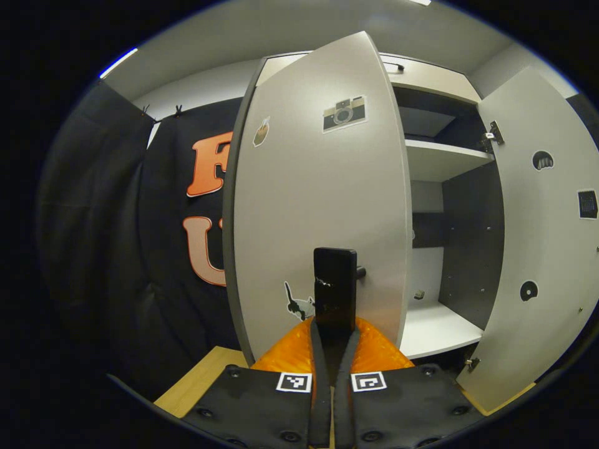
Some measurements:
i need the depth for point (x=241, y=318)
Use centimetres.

approximately 26.8 cm

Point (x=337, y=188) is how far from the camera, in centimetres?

approximately 16.0 cm

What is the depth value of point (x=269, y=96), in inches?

approximately 9.7 in

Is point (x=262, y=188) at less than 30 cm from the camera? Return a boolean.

true

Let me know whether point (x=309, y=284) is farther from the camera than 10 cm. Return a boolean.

true

